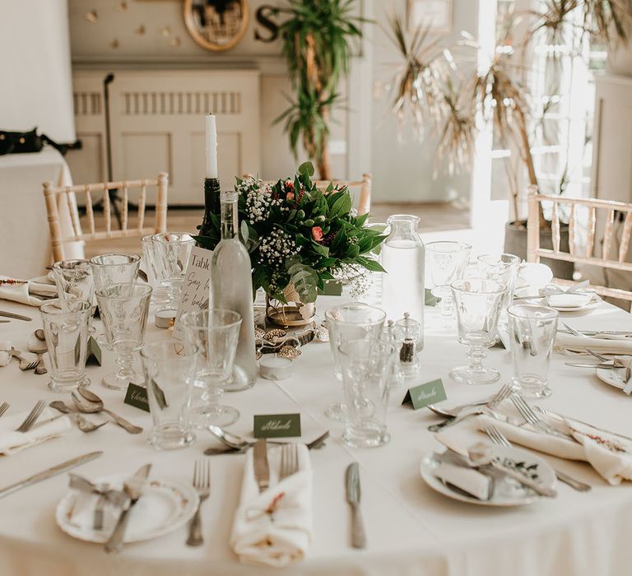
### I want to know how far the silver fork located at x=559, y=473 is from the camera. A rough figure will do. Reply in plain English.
The picture puts the silver fork located at x=559, y=473 at a depth of 164 cm.

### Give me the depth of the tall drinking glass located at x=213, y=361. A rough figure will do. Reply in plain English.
The tall drinking glass located at x=213, y=361 appears at a camera distance of 177 cm.

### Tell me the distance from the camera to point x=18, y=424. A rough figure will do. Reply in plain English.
The estimated depth of point x=18, y=424 from the camera is 176 cm.

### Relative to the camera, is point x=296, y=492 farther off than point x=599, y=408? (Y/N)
N

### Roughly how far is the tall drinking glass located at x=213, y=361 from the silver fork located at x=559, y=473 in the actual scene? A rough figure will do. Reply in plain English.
The direct distance between the tall drinking glass located at x=213, y=361 and the silver fork located at x=559, y=473 works out to 47 cm.

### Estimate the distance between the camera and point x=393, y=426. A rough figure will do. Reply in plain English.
Point x=393, y=426 lies at roughly 177 cm from the camera.

